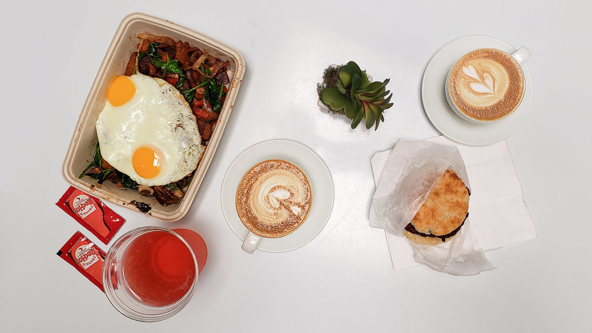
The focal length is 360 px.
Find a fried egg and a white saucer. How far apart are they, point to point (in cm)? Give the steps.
Fried egg: pixel (148, 130), depth ≈ 44.5 cm
White saucer: pixel (312, 175), depth ≈ 47.8 cm
Gap in the image plane ≈ 21.1 cm
Depth gap = 47.8 - 44.5 = 3.3 cm
Straight-line distance = √(gap in the image plane² + depth gap²) = √(21.1² + 3.3²) = 21.4 cm
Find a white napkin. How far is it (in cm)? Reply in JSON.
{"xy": [484, 202], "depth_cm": 49.8}
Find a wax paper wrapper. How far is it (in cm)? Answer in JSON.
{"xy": [410, 196], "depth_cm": 47.1}
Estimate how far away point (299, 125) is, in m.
0.50
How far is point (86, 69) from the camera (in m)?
0.52
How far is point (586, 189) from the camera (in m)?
0.51
